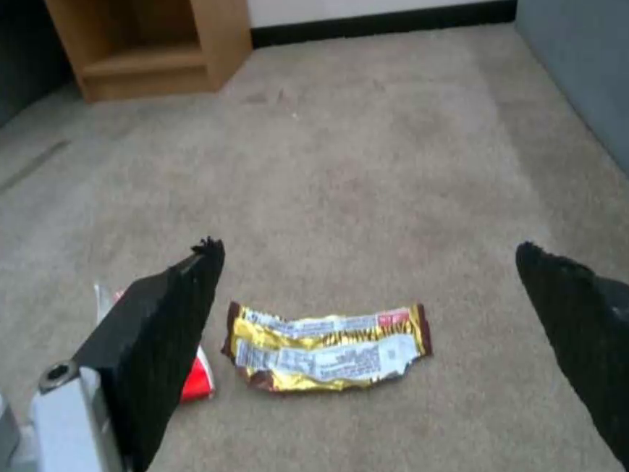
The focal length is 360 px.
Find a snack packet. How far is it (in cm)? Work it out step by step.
Position in the image: (333, 353)
Opposite edges: (224, 346), (431, 348)
Span in pixels = √((431 − 224)² + (348 − 346)²) = 207 px
True span ≈ 20.5 cm
Distance = focal length × true span ÷ span in pixels = 360 × 20.5 ÷ 207 = 35.7 cm
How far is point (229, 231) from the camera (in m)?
0.529
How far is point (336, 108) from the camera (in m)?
0.793
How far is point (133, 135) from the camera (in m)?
0.824
